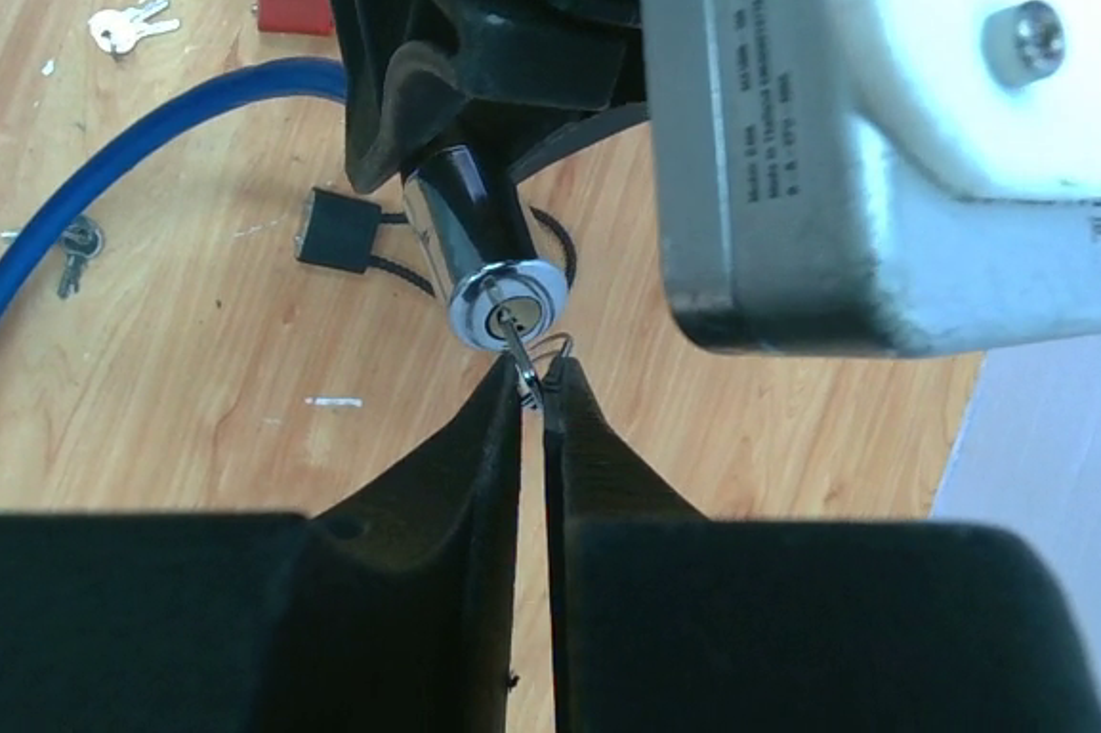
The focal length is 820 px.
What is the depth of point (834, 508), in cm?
52.8
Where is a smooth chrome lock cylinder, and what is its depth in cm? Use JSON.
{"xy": [464, 209], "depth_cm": 16.7}
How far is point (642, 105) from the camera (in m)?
0.154
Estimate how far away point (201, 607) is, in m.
0.032
